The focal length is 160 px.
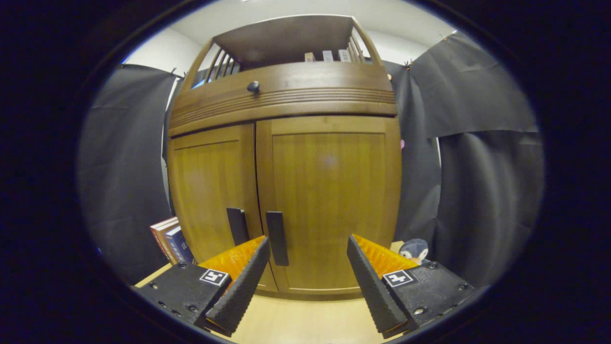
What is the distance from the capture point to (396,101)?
0.79 meters

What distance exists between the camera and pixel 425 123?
2.530ft

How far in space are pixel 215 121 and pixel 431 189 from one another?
115.0 centimetres

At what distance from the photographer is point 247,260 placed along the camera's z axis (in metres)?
0.10

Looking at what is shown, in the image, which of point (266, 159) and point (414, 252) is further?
point (414, 252)

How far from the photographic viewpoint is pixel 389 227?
0.27 metres

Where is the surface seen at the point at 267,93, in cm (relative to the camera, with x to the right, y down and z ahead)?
(-7.8, -17.8, 27.1)

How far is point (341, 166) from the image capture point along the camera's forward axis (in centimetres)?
26.8

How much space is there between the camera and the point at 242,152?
28.8cm

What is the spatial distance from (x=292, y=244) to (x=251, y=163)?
20.5 centimetres

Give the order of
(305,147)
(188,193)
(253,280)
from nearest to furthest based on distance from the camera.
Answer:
(253,280)
(305,147)
(188,193)

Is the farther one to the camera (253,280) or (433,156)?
(433,156)

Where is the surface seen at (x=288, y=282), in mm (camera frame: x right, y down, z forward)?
(-50, 333, 317)

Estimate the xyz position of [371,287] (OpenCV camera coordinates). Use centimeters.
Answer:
(4.1, 8.3, 6.5)

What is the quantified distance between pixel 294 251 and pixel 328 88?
0.39m

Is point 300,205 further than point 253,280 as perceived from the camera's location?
Yes

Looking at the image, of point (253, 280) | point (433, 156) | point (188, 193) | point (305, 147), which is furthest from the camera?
point (433, 156)

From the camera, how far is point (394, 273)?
6.5 centimetres

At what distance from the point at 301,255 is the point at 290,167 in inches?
8.57

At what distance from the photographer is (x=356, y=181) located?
0.877ft

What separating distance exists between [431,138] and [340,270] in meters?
1.02

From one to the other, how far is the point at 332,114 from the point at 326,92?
0.170 feet

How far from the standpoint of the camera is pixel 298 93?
264mm
